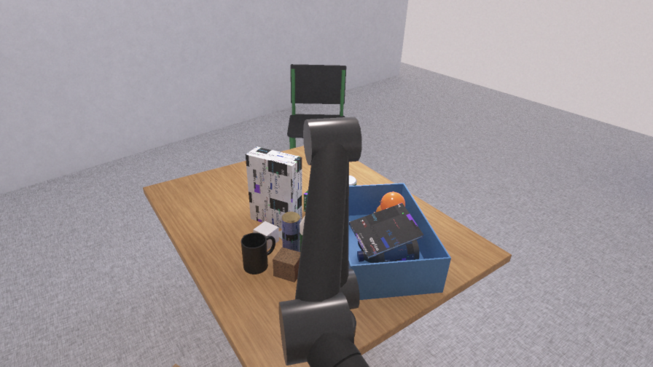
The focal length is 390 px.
Judging from the image, how far is the can at (x=291, y=231) from the box at (x=273, y=185)? Tell me briefly. -> Close to 17.7 cm.
Find the distance between the can at (x=291, y=231) and the camera. Tell me briefly. -> Roughly 110.5 cm from the viewpoint.
Camera-wise, the book at (x=385, y=230) or the point at (x=642, y=353), which is closer? Tell me briefly. -> Should be the book at (x=385, y=230).
How much is the distance from the book at (x=385, y=230) to the point at (x=117, y=292)? Tell me briefly. -> It's about 165.3 cm.
Find the distance between the box at (x=273, y=185) and the camera. Tell me briefly. -> About 121.0 cm.
Estimate depth: the point at (x=389, y=290). Tell me briefly. -> Looks like 102.4 cm.
